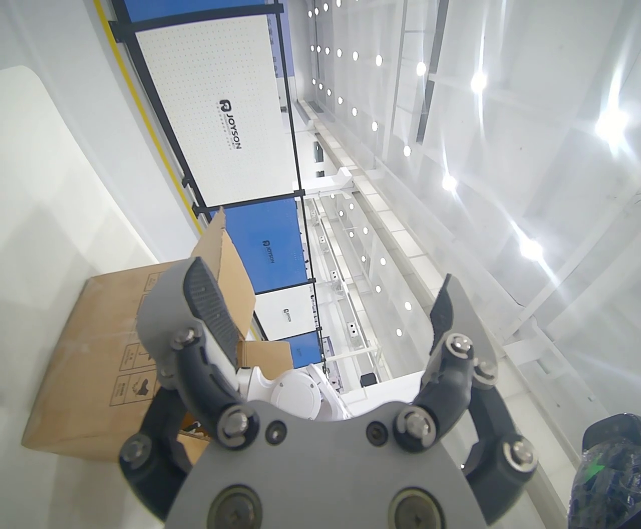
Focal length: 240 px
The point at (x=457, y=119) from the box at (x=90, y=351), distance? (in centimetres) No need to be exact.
The point at (x=457, y=119) and the box at (x=90, y=351) are 607 centimetres apart.
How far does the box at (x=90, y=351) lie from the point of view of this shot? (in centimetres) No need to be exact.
The box at (x=90, y=351) lies at roughly 27 centimetres from the camera.
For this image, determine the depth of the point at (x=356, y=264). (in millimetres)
The point at (x=356, y=264) is at a depth of 8069 millimetres.
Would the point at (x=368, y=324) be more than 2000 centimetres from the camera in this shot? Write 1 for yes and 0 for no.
0
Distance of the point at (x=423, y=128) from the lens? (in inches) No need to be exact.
The point at (x=423, y=128) sits 220 inches from the camera.
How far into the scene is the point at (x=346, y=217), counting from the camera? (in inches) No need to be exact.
The point at (x=346, y=217) appears at a camera distance of 336 inches.
